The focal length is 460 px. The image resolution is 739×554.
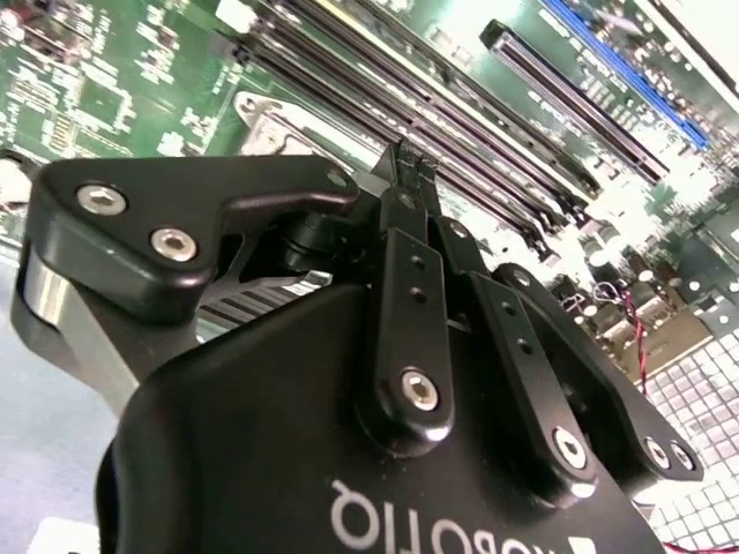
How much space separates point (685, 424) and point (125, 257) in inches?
8.61

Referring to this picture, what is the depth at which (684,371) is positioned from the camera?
0.199 metres

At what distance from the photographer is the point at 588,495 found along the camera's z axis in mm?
73

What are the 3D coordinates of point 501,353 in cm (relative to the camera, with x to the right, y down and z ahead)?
(2.6, 1.5, 9.0)

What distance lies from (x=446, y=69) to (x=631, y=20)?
2.59 inches

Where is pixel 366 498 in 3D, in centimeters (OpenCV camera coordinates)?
(0.0, 2.9, 6.0)

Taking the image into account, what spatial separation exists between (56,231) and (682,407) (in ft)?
0.752

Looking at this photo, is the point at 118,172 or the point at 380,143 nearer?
the point at 118,172

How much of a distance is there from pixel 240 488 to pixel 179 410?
1.2 centimetres

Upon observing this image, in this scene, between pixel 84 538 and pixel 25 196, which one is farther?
pixel 25 196

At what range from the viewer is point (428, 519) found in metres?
0.062

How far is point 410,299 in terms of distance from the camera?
0.291ft

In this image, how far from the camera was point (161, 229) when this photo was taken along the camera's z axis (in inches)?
3.00

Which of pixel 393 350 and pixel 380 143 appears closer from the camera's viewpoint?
pixel 393 350

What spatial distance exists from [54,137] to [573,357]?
19.3cm

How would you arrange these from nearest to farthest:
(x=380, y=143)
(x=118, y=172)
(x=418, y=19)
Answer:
1. (x=118, y=172)
2. (x=418, y=19)
3. (x=380, y=143)

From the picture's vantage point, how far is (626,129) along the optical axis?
17.3cm

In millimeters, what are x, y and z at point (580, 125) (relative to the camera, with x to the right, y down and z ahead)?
(79, -55, 167)

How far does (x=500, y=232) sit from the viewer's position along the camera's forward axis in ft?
0.663

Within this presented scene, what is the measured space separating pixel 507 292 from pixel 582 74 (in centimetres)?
9.9

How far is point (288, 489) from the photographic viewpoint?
0.184 ft

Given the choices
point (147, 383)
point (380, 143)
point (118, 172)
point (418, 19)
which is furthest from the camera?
point (380, 143)

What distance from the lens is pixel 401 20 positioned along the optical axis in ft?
0.486
